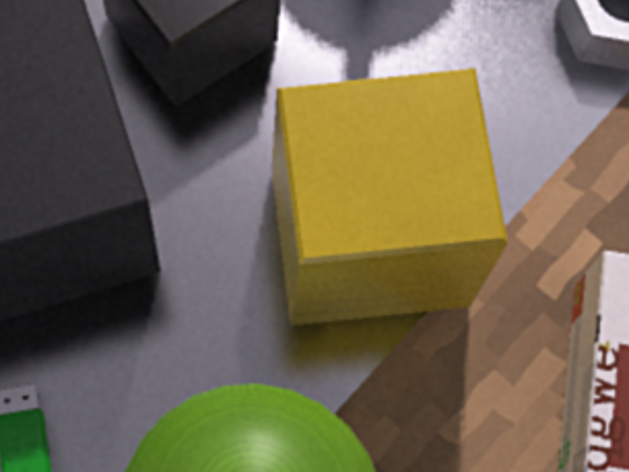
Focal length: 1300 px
From where this photo was taken, how far away is the plug @ (25, 458)?
A) 0.419 metres B) 1.939 metres C) 0.901 metres
A
Which one's further back, the spot at (141, 126) or the block @ (384, 196)?
A) the spot at (141, 126) B) the block @ (384, 196)
A
is the spot at (361, 21) behind the spot at (450, 209) depth-wise
A) Yes B) No
A
Distance from camera to the spot at (143, 289): does it exceed 0.7 metres?
A) No B) Yes
A
How far is the plug @ (25, 458) away from the block @ (384, 196)?
A) 0.102 metres B) 0.146 metres C) 0.072 metres D) 0.050 metres
B
Can you measure the spot at (584, 343) to the spot at (341, 207)?
A) 0.098 metres B) 0.024 metres C) 0.061 metres D) 0.038 metres
A
How far is the spot at (141, 126) to the spot at (48, 252)?
A) 0.020 metres B) 0.042 metres C) 0.087 metres D) 0.010 metres
C
Estimate the camera's range to the spot at (48, 252).
A) 0.400 metres B) 0.095 metres C) 0.195 metres
A
